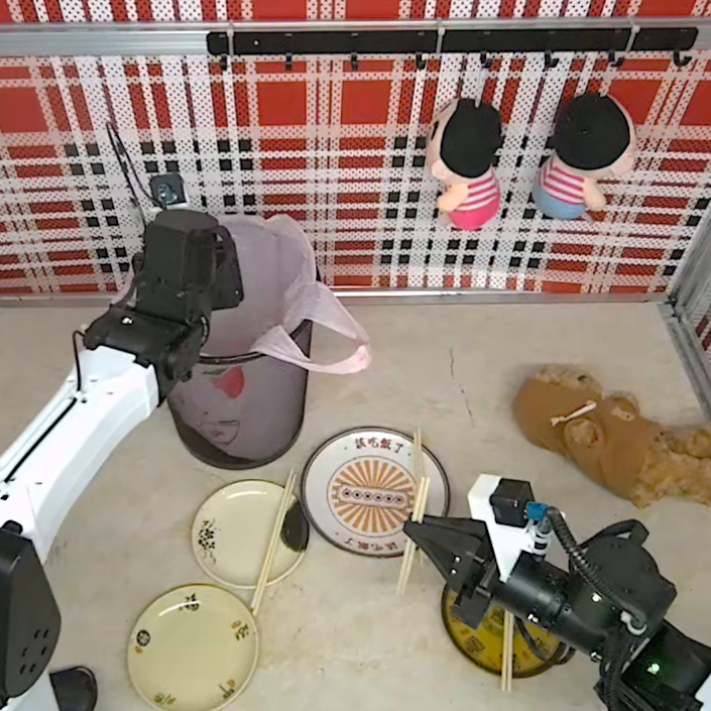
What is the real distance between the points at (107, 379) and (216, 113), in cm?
58.1
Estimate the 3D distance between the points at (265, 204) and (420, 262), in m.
0.29
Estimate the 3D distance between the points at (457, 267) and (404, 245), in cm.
10.7
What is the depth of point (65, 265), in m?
1.24
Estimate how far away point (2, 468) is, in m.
0.51
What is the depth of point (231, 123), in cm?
104.1
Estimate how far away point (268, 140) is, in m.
1.06
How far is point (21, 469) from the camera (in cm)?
50.7
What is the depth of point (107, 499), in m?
1.01
